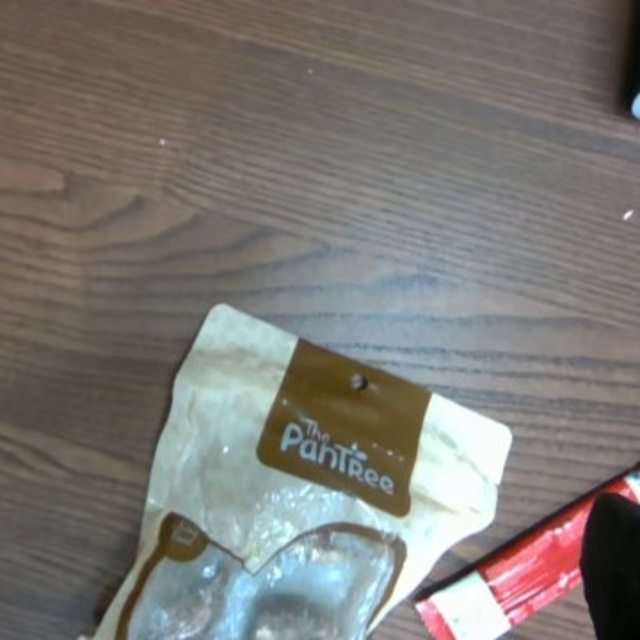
What two moves in the plane normal to the approach direction would put the TCP in line with the red stick packet located at (527, 575)? Right by 120 mm / down by 151 mm.
How far must the jaws travel forward to reach the level of the red stick packet located at (527, 575)? About 117 mm.
how much to nudge the hand left or right for the tan snack bag located at (326, 473) Right by 24 mm.
how far forward along the approach axis is the tan snack bag located at (326, 473) relative to the finger tips About 122 mm.
